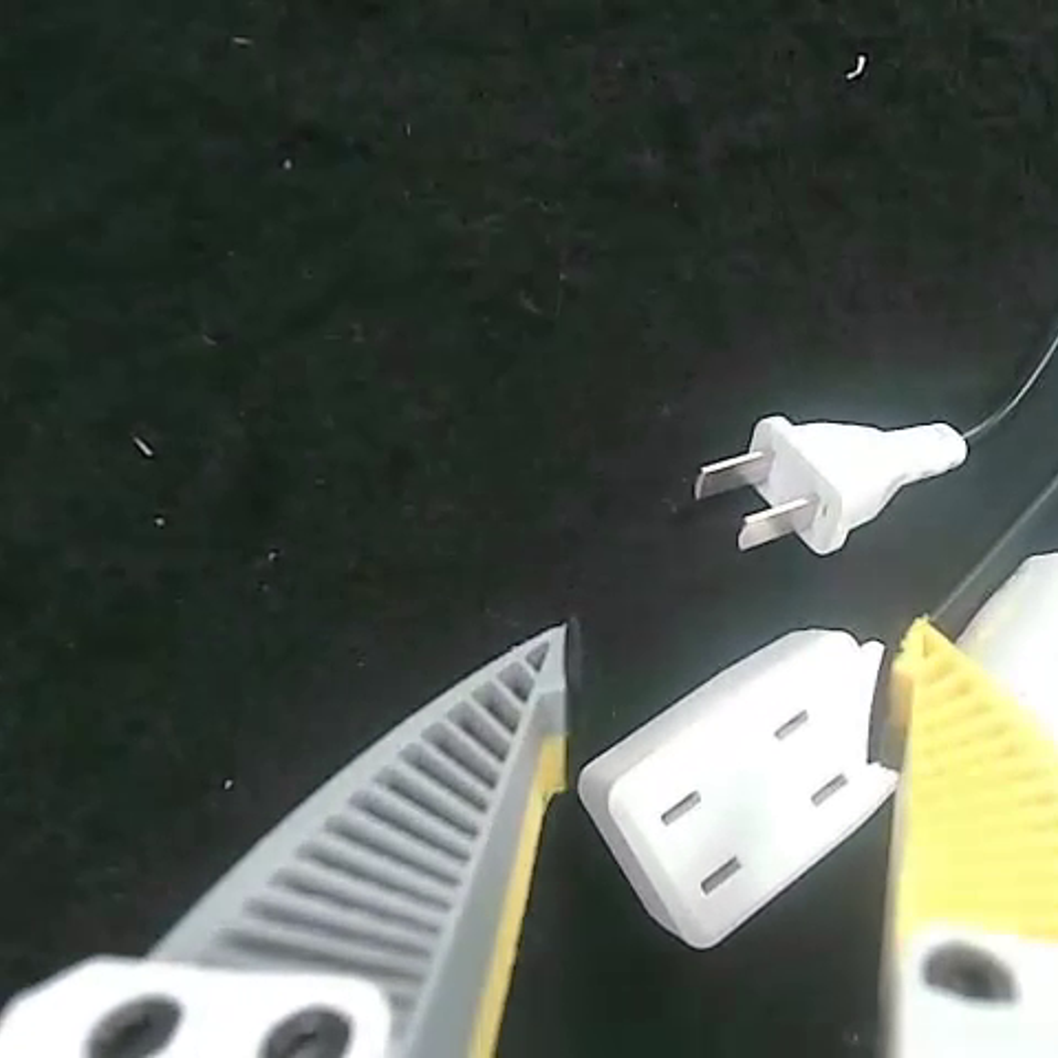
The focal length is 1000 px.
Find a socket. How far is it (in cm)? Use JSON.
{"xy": [735, 805], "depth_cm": 14.4}
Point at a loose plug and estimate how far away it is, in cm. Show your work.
Position in the image: (834, 483)
Opposite edges: (826, 554), (833, 425)
Size in the image = sqrt((833 - 826)^2 + (554 - 425)^2) = 129 px
Real size: about 2.1 cm
Distance from the camera = focal length * real size / size in the image = 1000 * 2.1 / 129 = 16.3 cm
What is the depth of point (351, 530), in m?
0.148
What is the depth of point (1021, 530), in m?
0.182
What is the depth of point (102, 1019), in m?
0.067
